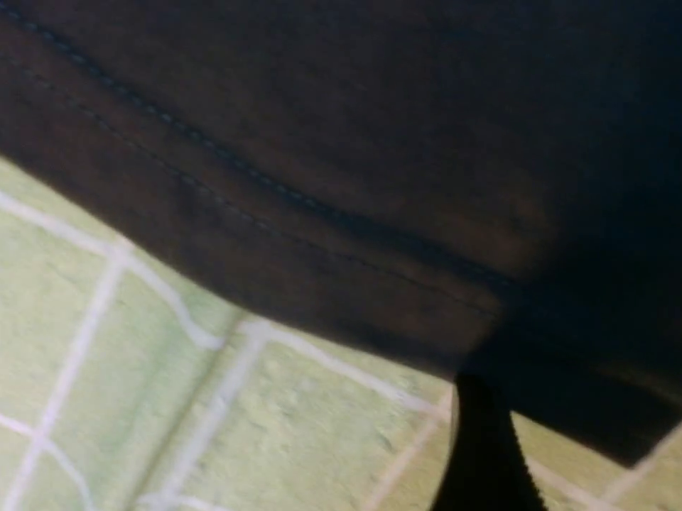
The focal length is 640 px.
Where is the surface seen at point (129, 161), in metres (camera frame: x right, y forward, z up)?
(-0.036, 0.111, 0.016)

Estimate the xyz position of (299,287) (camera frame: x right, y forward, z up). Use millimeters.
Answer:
(-8, 117, -6)

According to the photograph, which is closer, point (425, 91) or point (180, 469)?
point (425, 91)

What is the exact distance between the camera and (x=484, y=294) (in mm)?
113

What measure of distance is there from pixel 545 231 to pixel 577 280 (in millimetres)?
11

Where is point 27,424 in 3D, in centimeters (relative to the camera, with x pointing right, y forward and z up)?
(-6.6, 13.7, -3.6)

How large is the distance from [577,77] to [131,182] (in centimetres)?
7.5

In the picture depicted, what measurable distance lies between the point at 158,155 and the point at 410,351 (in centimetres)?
5.8

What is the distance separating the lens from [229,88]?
0.104 meters

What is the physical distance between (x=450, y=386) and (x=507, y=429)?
0.102 feet

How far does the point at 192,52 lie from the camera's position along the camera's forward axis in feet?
0.338

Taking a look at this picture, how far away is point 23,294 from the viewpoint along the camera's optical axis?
0.411 feet

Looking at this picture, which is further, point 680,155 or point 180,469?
point 180,469

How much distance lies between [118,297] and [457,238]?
0.065 metres

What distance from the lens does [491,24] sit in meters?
0.096

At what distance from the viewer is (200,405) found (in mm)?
132

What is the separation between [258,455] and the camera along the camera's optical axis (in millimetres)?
136

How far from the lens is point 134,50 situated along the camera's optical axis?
104mm

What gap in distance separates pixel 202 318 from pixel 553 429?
7.2cm

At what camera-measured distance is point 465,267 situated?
4.41 inches

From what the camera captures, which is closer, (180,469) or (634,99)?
(634,99)
